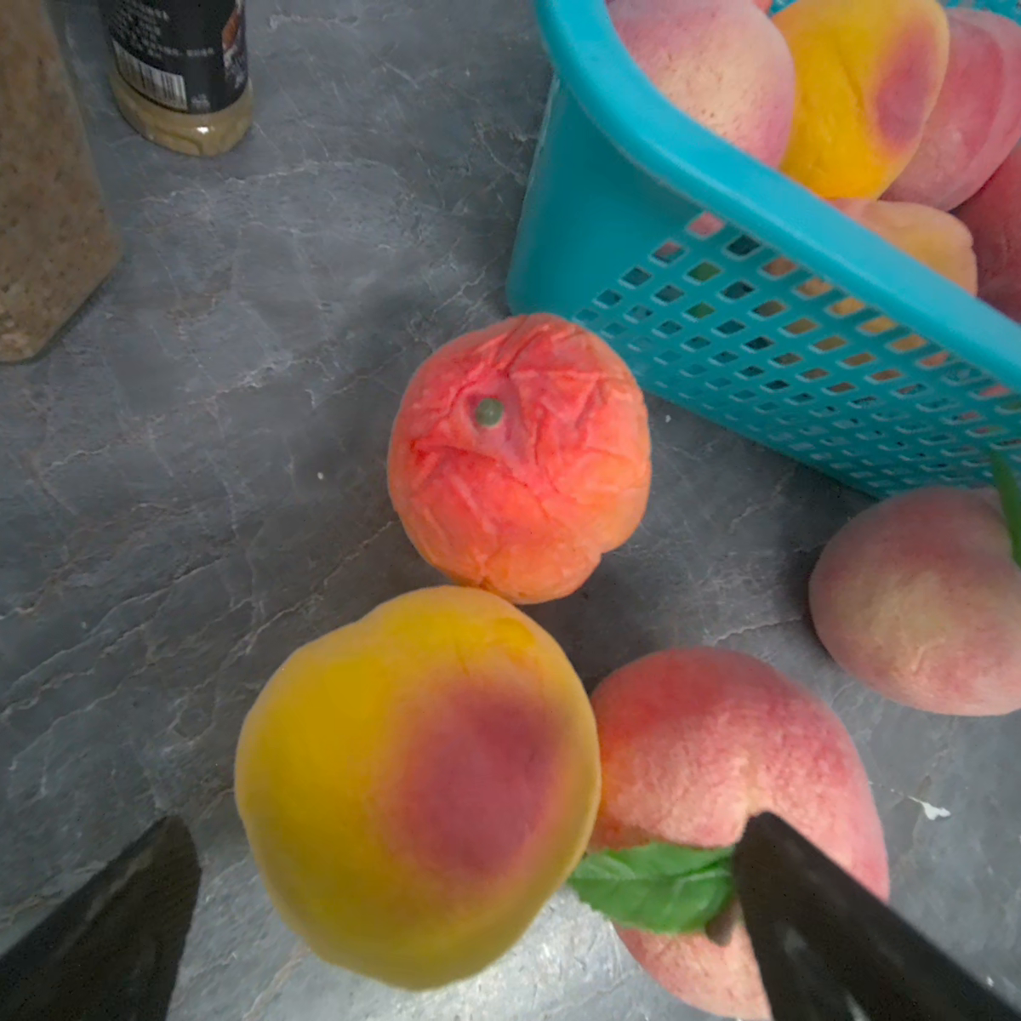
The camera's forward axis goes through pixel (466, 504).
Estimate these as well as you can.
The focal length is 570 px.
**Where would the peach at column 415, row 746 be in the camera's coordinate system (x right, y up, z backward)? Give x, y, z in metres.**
[-0.008, -0.037, -0.099]

